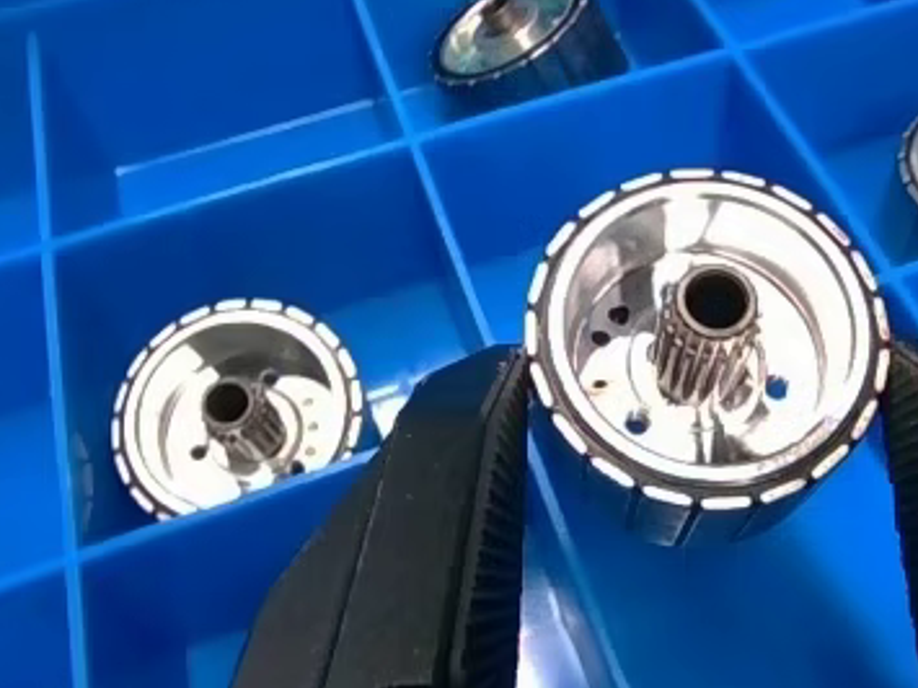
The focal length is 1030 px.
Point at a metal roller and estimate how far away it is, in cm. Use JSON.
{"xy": [707, 319], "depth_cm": 10.4}
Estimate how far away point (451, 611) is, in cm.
6.4
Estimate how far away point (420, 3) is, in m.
0.180
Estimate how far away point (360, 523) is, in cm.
7.0
